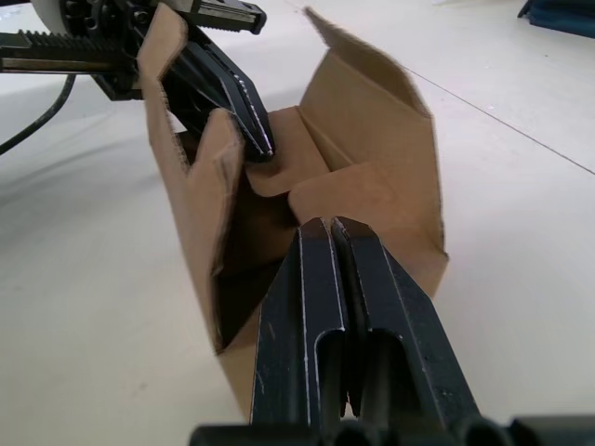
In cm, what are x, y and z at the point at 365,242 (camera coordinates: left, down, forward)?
(-1.4, 0.4, 7.7)

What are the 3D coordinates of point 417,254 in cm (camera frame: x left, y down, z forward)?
(-3.7, 1.0, 11.5)

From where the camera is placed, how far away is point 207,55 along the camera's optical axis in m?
0.145

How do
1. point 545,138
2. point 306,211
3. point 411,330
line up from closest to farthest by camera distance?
point 411,330 → point 306,211 → point 545,138

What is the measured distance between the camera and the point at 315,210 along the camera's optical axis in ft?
0.373

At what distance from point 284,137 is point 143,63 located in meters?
0.059

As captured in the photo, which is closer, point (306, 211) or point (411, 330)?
point (411, 330)

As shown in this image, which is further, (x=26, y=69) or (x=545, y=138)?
(x=545, y=138)

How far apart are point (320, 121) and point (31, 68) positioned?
0.368ft

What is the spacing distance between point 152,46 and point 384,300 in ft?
0.382

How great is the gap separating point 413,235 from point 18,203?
24.3cm

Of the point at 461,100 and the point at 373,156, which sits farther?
the point at 461,100

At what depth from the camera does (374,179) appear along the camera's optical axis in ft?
0.417

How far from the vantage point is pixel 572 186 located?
219mm

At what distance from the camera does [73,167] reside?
0.817 ft

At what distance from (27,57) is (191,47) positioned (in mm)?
59

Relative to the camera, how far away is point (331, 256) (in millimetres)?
72

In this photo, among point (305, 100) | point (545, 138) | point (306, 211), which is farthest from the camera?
point (545, 138)

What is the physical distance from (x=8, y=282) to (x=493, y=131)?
31.6 cm

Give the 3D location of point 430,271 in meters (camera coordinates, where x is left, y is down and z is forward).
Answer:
(-0.041, 0.015, 0.114)

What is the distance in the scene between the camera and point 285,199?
13.9 centimetres

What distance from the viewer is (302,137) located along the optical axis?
15.6 cm

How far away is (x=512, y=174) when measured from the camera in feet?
0.754
